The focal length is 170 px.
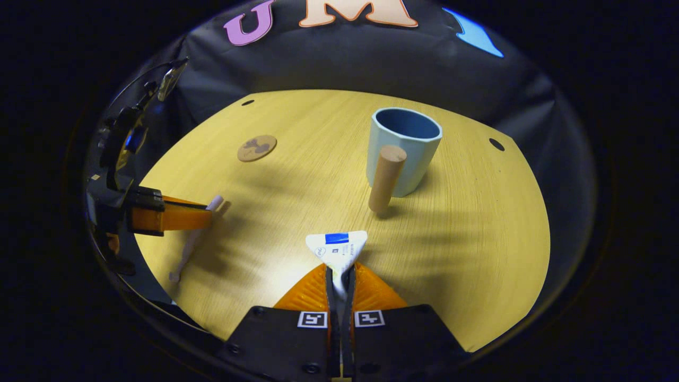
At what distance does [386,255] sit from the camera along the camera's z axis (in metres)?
0.15

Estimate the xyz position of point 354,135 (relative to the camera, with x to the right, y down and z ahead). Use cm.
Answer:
(2.4, -11.7, 27.3)

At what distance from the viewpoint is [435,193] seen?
0.19 m

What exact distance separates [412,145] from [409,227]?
96 millimetres

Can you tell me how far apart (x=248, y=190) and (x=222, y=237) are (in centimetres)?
7.8

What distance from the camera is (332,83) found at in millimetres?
473

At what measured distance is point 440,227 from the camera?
0.537 ft

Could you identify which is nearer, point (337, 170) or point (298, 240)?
point (298, 240)

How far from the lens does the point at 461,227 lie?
16.2 centimetres

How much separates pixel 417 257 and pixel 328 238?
0.299 feet

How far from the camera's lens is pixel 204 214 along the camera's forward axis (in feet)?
0.49

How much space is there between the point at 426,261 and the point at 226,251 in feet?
0.69

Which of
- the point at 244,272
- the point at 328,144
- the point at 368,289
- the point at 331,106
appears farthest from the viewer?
the point at 331,106

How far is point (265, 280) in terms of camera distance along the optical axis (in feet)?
0.43

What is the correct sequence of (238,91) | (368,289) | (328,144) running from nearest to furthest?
1. (368,289)
2. (328,144)
3. (238,91)

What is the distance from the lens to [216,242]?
0.15 metres

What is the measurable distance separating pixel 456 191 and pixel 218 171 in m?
0.37

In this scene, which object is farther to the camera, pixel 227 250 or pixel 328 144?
pixel 328 144

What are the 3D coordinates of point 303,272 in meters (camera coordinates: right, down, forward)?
(-0.034, 0.081, 0.139)

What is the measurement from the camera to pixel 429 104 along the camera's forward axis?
43.2 cm

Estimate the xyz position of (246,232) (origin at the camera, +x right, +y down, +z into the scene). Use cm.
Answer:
(-10.3, 4.7, 16.4)

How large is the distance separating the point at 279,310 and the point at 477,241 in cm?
21.3

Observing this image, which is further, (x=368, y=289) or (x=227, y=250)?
(x=227, y=250)
